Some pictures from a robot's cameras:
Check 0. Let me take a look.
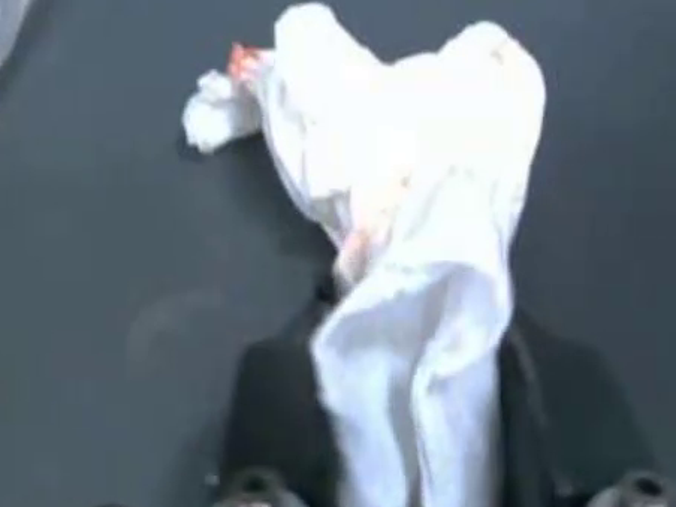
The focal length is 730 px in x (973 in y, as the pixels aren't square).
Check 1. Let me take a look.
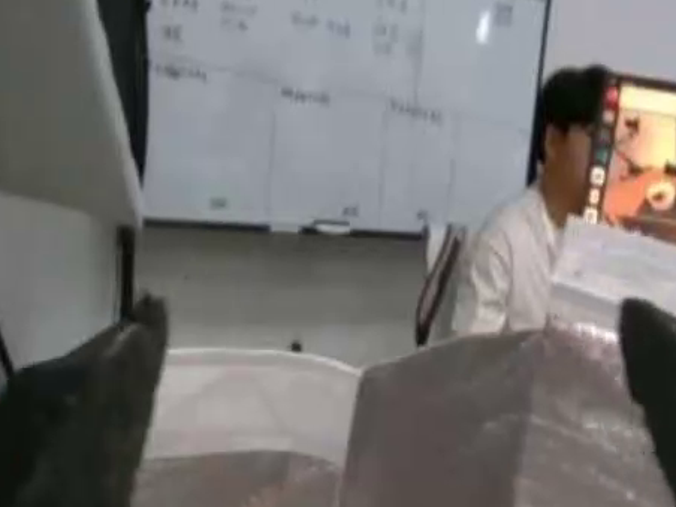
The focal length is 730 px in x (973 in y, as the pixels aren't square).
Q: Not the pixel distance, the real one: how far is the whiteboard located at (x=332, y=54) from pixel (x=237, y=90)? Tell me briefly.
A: About 0.372 m, straight-line.
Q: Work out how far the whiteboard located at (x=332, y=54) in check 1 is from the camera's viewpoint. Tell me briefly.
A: Its depth is about 2.776 m.
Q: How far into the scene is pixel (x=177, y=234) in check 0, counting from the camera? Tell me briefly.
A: That's 0.132 m.
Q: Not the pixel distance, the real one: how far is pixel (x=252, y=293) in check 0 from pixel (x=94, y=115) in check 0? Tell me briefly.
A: The distance is about 0.047 m.
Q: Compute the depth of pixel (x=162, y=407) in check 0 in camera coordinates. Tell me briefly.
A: I'd estimate 0.112 m.
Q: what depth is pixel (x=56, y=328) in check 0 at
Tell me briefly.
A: About 0.119 m.
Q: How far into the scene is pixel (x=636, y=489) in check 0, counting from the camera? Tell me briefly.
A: Around 0.082 m.
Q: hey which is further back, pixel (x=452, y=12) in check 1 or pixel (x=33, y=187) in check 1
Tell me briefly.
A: Pixel (x=452, y=12) in check 1 is more distant.
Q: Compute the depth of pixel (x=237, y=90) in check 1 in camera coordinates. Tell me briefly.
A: Approximately 2.684 m.
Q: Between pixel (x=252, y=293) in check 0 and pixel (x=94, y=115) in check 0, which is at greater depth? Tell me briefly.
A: Pixel (x=94, y=115) in check 0, by depth.
